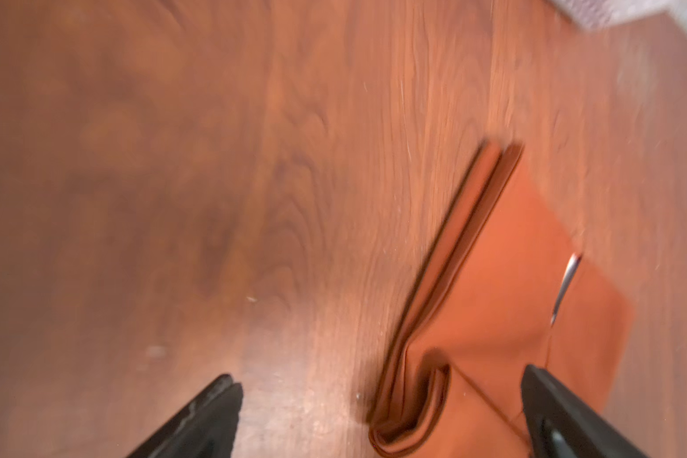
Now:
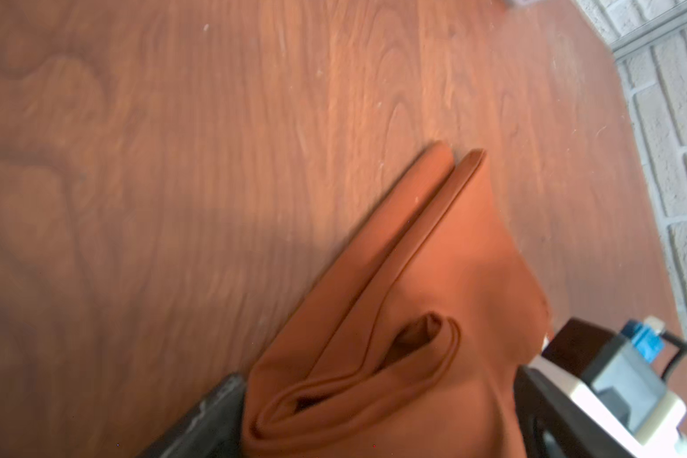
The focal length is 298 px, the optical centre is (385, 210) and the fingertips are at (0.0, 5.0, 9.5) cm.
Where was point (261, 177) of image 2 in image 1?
[387, 174]
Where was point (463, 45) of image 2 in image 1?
[527, 73]
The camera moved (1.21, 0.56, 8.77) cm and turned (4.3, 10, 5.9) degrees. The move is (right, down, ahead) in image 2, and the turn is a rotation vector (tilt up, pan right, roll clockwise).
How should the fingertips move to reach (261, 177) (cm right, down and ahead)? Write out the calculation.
In image 1: (387, 174)
Lens distortion: small
Corrected for the turn = (387, 174) rotated by (-4.3, -10, -5.9) degrees = (332, 199)
Disparity in x = 332 − 261 = 71 px
Pixels from centre = 332 − 385 = -53 px
Depth = (focal length × move right − pixels from centre × move ahead) / disparity = (298 × 1.21 − (-53) × 8.77) / 71 = (360.58 − (-464.81)) / 71 = 825.39 / 71 = 11.6 cm
Right of the camera = (x − centre x) × depth / focal length = (261 − 385) × 11.6 / 298 = -4.8 cm
Down from the camera = (y − centre y) × depth / focal length = (177 − 210) × 11.6 / 298 = -1.3 cm
Offset = (right, down, depth) − fingertips = (-4.8, -1.3, 11.6) − (0.0, 5.0, 9.5) = (-4.8, -6.3, 2.1) cm
If I closed now, would that point be between the fingertips? no
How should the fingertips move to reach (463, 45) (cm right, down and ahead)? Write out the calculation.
In image 1: (527, 73)
Lens distortion: small
Corrected for the turn = (527, 73) rotated by (-4.3, -10, -5.9) degrees = (452, 96)
Disparity in y = 96 − 45 = 51 px
Pixels from centre = 96 − 210 = -114 px
Depth = (focal length × move down − pixels from centre × move ahead) / disparity = (298 × 0.56 − (-114) × 8.77) / 51 = (166.88 − (-999.78)) / 51 = 1166.66 / 51 = 22.9 cm
Right of the camera ≈ 6.1 cm
Down from the camera ≈ -11.9 cm
Offset = (right, down, depth) − fingertips = (6.1, -11.9, 22.9) − (0.0, 5.0, 9.5) = (6.1, -16.9, 13.4) cm
If I closed now, would that point be between the fingertips? no
